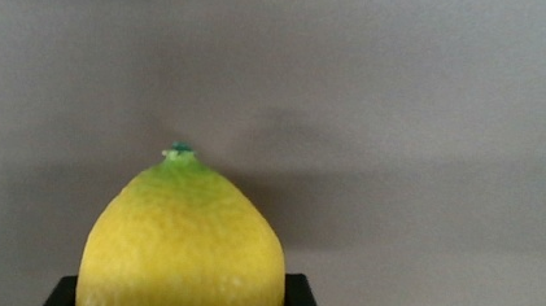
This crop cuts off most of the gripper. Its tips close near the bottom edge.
Query: How far away is the lemon located at (183, 274) from the hand's fingertips?
Result: 0.044 m
